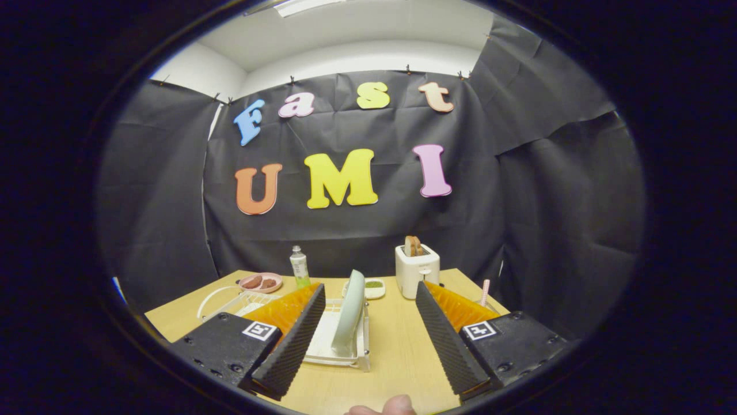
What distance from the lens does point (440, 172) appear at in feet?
2.877

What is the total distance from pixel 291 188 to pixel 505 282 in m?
1.331

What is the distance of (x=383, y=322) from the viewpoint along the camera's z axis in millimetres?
406

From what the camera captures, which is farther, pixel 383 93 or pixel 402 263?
pixel 383 93

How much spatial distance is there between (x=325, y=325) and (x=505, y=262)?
993 mm

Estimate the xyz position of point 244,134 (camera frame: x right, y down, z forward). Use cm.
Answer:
(-79.7, -54.9, 82.7)

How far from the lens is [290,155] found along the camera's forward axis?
2.783 ft

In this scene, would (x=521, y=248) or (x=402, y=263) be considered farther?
(x=521, y=248)

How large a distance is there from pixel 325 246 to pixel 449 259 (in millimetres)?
640

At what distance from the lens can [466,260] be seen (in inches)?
35.30

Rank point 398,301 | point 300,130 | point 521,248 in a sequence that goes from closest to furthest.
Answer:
point 398,301, point 521,248, point 300,130

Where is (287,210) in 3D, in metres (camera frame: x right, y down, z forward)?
(-0.432, -0.010, 0.858)

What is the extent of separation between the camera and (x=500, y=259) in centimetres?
87.6

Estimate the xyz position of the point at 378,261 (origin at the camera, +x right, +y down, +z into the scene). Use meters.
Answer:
(0.020, 0.277, 0.879)

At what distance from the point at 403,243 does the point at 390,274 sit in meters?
0.194

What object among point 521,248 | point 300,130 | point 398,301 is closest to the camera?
point 398,301

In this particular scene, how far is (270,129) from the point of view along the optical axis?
83.6 centimetres

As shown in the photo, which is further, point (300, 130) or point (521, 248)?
point (300, 130)

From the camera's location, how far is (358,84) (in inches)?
33.09

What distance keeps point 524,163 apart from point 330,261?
1.096 meters

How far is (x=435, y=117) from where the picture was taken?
0.866m

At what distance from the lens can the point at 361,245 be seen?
874 mm

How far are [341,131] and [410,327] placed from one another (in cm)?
96.8
